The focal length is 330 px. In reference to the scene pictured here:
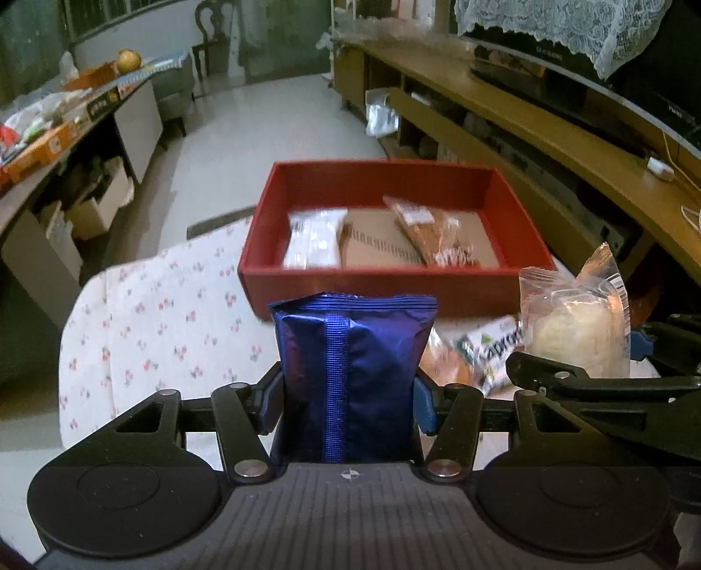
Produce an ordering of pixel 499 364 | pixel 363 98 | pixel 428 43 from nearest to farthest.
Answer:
pixel 499 364
pixel 428 43
pixel 363 98

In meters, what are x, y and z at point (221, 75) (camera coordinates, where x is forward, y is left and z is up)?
(2.364, 1.202, 2.053)

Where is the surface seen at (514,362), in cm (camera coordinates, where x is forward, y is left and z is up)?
(14.9, -8.3, -3.3)

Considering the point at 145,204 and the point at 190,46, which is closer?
the point at 145,204

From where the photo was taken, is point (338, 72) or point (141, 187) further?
point (338, 72)

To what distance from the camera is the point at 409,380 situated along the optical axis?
0.132m

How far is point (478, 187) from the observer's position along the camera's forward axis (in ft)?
1.273

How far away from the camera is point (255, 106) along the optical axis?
1.589 meters

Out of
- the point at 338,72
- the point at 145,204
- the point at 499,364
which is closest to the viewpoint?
the point at 499,364

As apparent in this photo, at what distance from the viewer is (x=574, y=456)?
54 millimetres

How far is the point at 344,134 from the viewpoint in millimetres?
1246

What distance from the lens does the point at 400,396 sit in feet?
0.430

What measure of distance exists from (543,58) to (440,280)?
0.624 metres

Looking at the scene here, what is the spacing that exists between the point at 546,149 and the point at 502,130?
0.168 m

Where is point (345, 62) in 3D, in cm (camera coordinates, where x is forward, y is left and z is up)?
(114.4, 2.1, 99.9)

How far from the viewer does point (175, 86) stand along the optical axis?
1.124 meters

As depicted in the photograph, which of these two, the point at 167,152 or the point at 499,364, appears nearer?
the point at 499,364

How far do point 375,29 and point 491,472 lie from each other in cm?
123.0

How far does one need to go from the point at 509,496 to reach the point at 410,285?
223mm

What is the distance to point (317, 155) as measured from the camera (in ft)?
3.655

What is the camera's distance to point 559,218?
0.365 meters

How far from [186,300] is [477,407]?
0.317m

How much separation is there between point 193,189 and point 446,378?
1.078m
